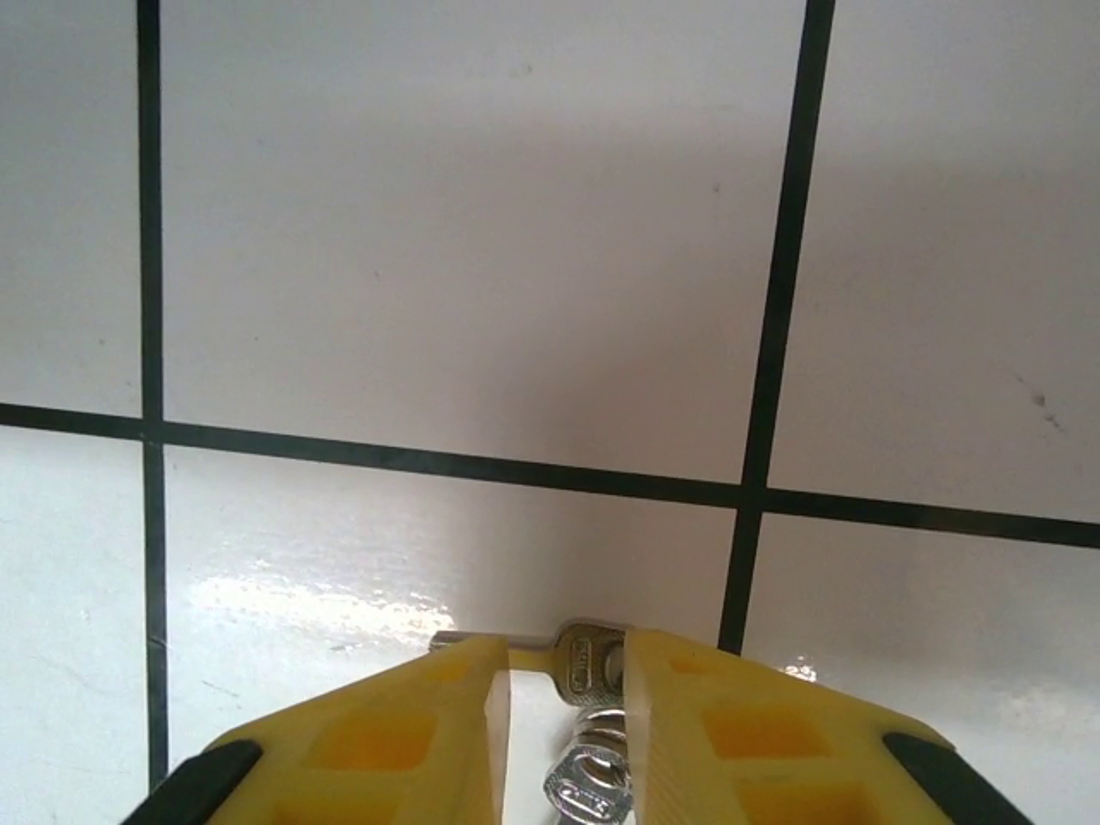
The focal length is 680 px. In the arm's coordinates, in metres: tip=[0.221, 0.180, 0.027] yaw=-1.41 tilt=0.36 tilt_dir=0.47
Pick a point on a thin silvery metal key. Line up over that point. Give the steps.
Thin silvery metal key: pixel (590, 659)
Spot straight below the gripper: (576, 615)
Gap right in the picture ≈ 0.002 m
Gap up in the picture ≈ -0.007 m
Picture right, in the arm's axes = (cos(yaw), sin(yaw)) = (cos(-1.41), sin(-1.41)) = (0.160, -0.987)
Picture up, in the arm's axes = (-sin(yaw), cos(yaw)) = (0.987, 0.160)
Move = gap right · picture right + gap up · picture up = 0.002 · (0.160, -0.987) + (-0.007) · (0.987, 0.160) = (-0.007, -0.003) m
Target = tip + move = (0.221, 0.180) + (-0.007, -0.003) = (0.214, 0.177) m
Distance to move = √((-0.007)² + (-0.003)²) = 0.008 m
Already lined up (within 0.02 m)? 0.008 < 0.02, so yes
